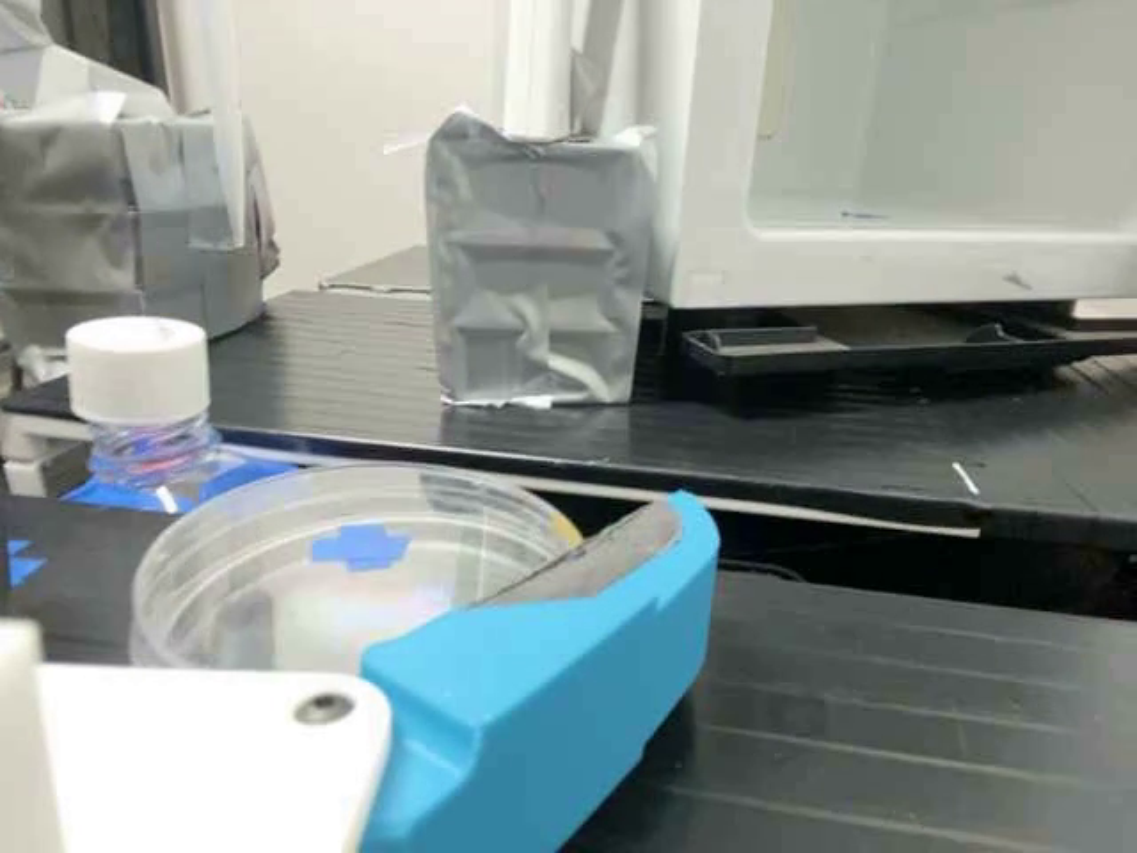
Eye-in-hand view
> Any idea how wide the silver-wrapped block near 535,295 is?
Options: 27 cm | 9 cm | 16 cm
9 cm
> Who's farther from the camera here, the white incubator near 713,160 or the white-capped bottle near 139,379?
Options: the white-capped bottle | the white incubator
the white incubator
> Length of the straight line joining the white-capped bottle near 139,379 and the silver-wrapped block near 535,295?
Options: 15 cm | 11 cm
15 cm
